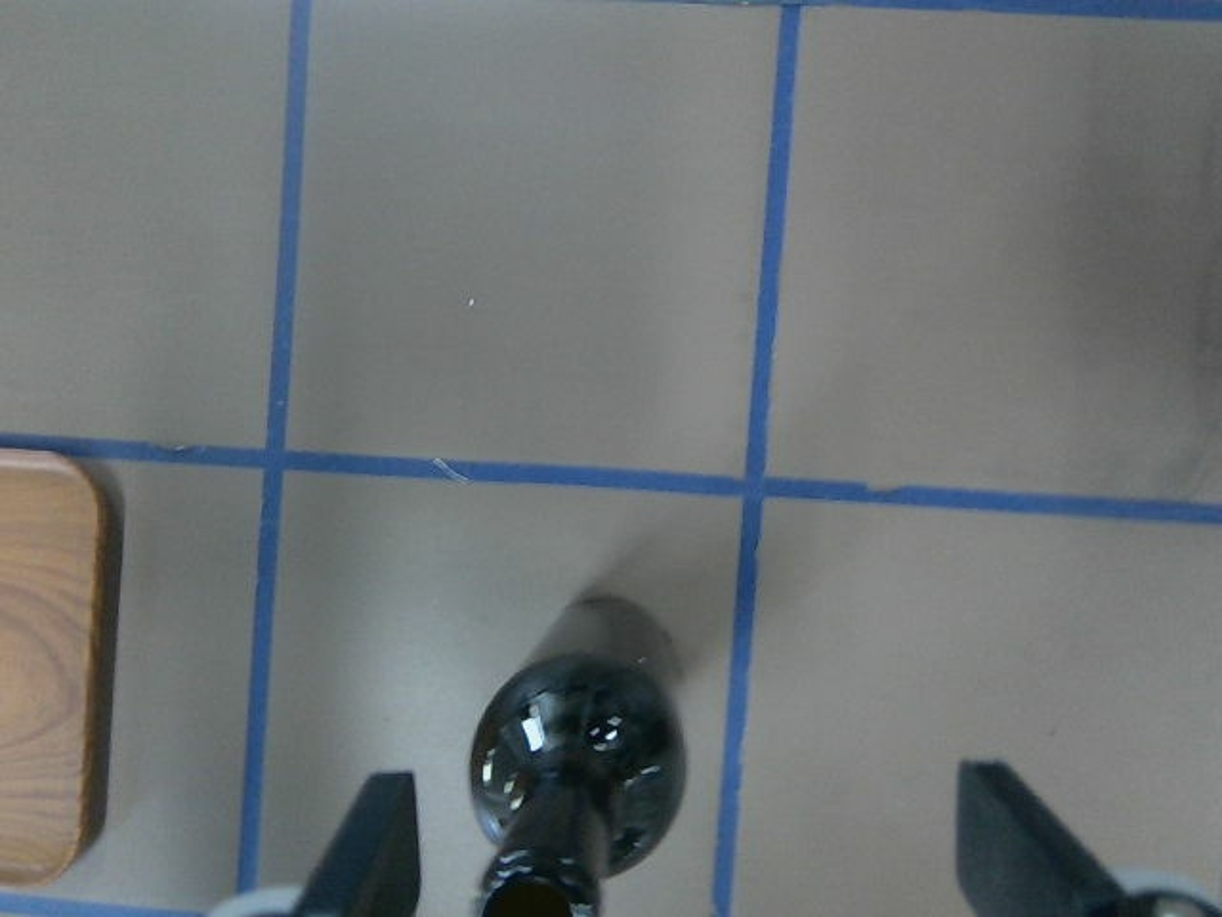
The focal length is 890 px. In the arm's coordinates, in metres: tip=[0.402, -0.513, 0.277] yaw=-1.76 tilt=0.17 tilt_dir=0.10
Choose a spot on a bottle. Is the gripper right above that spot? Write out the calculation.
Bottle: at (579, 740)
Spot straight below the gripper: (670, 604)
Gap right in the image ≈ -0.029 m
Gap up in the image ≈ -0.022 m
Image right, in the arm's axes = (cos(yaw), sin(yaw)) = (cos(-1.76), sin(-1.76)) = (-0.188, -0.982)
Image up, in the arm's axes = (-sin(yaw), cos(yaw)) = (0.982, -0.188)
Move = gap right × image right + gap up × image up = -0.029 × (-0.188, -0.982) + (-0.022) × (0.982, -0.188) = (-0.016, 0.033) m
Goal = tip + move = (0.402, -0.513) + (-0.016, 0.033) = (0.386, -0.480) m
Length of the move = √((-0.016)² + 0.033²) = 0.037 m
Lined up (within 0.02 m)? 0.037 ≥ 0.02, so no
